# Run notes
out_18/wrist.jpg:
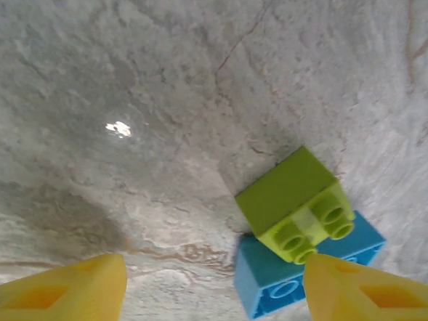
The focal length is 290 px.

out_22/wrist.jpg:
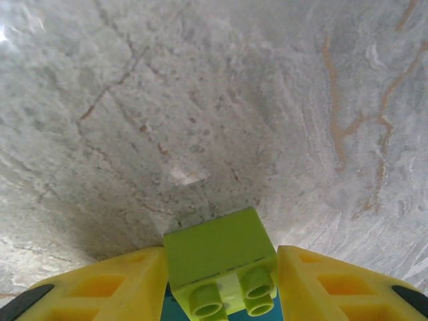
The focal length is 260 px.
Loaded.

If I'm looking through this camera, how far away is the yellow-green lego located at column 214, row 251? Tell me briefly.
Estimated at 3 inches.

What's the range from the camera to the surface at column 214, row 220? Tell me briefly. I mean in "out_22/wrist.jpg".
Approximately 3 inches.

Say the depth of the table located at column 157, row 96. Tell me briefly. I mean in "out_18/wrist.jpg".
Around 3 inches.

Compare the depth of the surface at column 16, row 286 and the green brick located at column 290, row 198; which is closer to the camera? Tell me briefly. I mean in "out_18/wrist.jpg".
The surface at column 16, row 286, I think.

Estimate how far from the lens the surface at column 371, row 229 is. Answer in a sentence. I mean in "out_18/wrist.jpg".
It's about 5 inches away.

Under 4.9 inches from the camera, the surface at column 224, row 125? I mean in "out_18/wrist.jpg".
Yes

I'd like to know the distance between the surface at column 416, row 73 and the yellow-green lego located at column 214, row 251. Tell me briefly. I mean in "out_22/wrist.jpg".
Looks like 3 inches.

